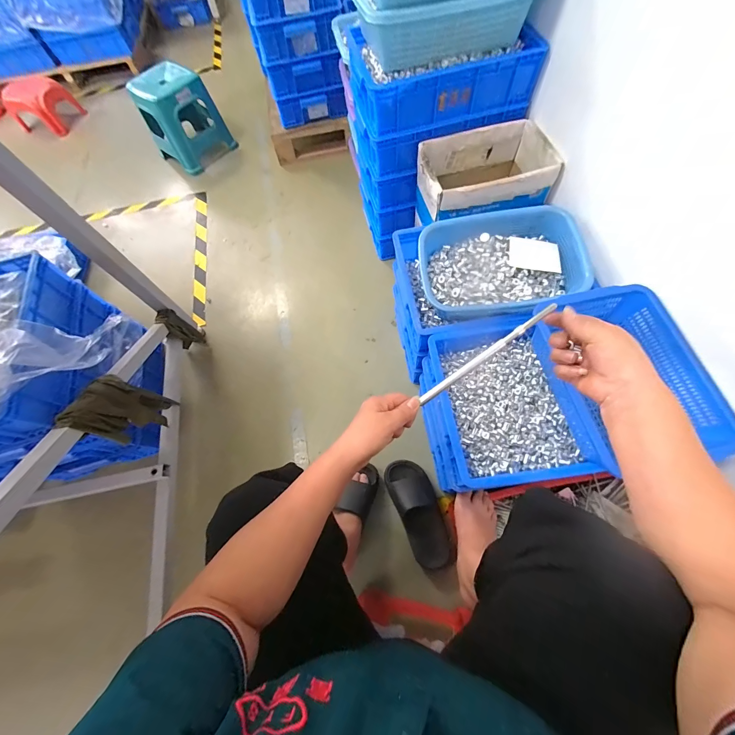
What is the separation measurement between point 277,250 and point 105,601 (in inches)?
52.60

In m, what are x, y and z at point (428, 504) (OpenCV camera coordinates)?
(0.149, 0.333, 0.756)

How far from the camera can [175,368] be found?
2.967 feet

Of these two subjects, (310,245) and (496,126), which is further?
(310,245)

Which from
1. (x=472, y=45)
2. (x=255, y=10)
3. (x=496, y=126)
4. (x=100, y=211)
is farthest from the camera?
(x=100, y=211)

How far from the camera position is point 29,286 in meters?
0.672

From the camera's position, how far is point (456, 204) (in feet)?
2.452

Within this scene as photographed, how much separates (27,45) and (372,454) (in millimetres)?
2608

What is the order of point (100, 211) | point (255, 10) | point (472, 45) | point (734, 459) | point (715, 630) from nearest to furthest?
point (715, 630), point (734, 459), point (472, 45), point (255, 10), point (100, 211)

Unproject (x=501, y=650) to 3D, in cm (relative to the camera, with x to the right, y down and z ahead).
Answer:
(15.5, 32.9, 36.2)

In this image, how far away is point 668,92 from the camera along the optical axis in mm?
553

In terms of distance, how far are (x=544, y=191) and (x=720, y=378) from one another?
54.2 cm

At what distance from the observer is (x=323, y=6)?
103.3 cm

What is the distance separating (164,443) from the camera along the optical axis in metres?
0.800

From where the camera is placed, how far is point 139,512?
108.6 centimetres

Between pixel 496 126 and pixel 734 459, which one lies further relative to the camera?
pixel 496 126

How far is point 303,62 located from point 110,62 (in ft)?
4.231

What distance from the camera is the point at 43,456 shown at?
48.9 cm

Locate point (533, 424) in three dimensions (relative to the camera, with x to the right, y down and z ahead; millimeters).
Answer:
(318, 109, 595)

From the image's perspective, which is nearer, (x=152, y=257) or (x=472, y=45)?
(x=472, y=45)

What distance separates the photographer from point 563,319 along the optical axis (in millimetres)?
387

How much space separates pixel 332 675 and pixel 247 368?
898 millimetres

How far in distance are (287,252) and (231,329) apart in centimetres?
38.7
